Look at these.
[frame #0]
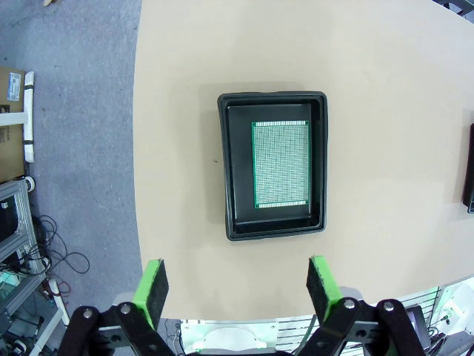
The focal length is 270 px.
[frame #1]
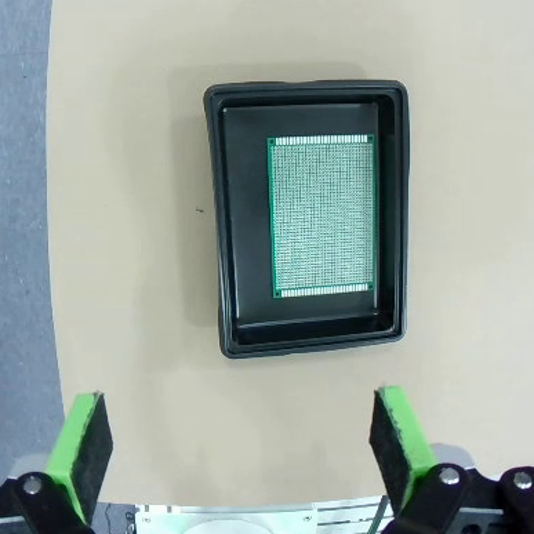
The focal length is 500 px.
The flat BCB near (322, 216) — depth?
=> 36.0 centimeters
